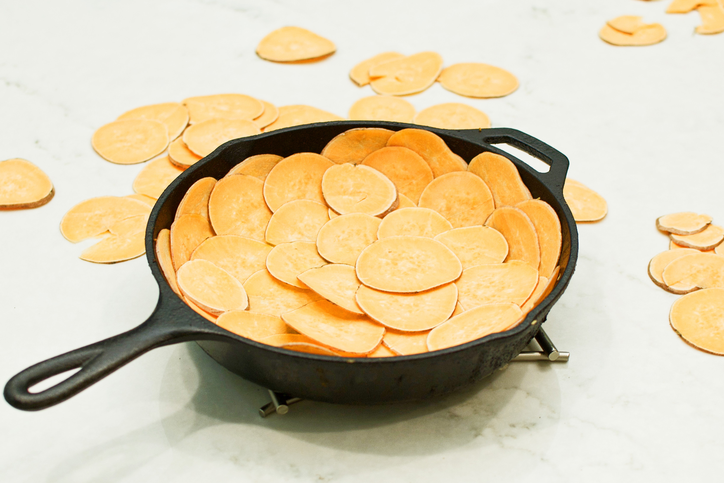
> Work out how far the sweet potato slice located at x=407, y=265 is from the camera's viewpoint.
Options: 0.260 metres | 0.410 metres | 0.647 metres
0.647 metres
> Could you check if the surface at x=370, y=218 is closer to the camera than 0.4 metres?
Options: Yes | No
No
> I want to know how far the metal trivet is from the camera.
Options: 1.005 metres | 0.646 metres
0.646 metres
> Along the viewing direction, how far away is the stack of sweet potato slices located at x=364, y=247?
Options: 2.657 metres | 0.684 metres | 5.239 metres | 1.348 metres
0.684 metres
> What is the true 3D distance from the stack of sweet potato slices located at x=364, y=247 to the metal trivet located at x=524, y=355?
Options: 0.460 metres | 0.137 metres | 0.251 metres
0.137 metres
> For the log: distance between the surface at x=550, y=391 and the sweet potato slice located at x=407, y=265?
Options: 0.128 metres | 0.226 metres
0.128 metres
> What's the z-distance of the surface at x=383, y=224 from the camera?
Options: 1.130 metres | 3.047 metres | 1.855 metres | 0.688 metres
0.688 metres
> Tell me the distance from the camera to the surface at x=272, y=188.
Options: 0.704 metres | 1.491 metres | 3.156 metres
0.704 metres
